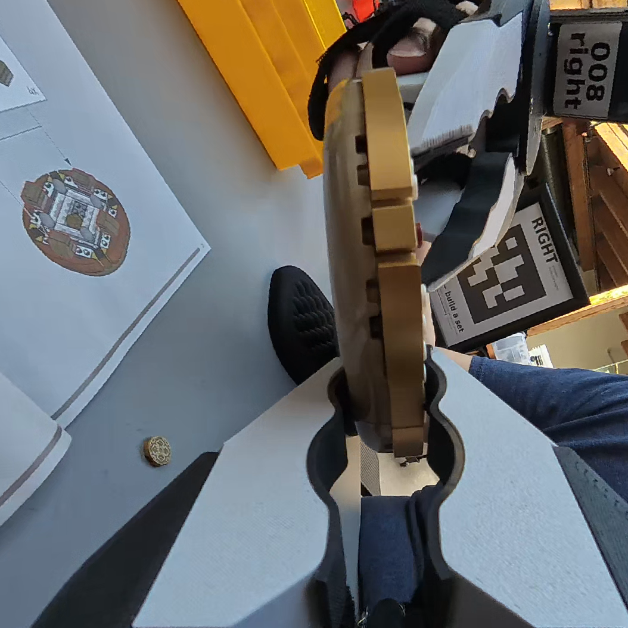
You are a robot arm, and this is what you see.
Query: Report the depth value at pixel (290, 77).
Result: Roughly 510 mm.
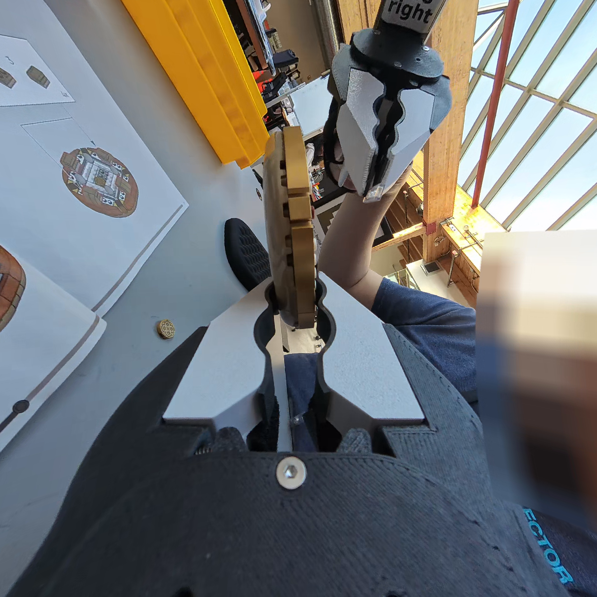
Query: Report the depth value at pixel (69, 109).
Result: Roughly 184 mm.
